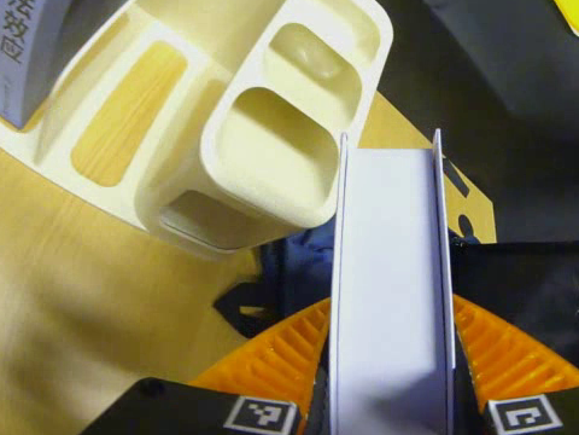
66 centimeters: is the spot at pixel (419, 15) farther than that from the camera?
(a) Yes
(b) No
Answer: b
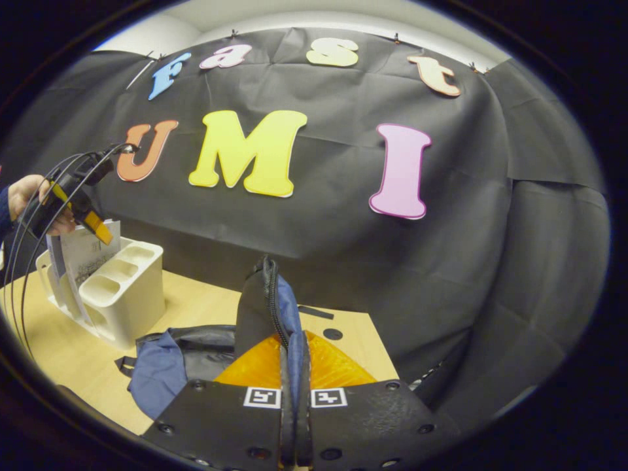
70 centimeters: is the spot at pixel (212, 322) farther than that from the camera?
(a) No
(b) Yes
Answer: a
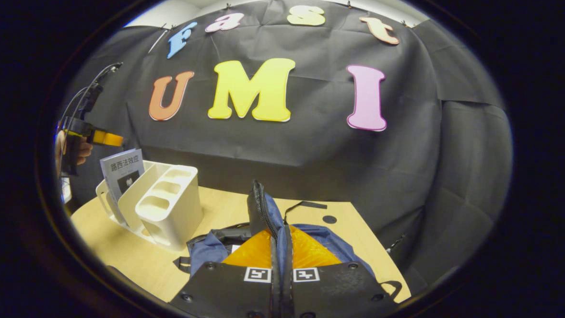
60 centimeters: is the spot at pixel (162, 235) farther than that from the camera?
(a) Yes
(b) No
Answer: b
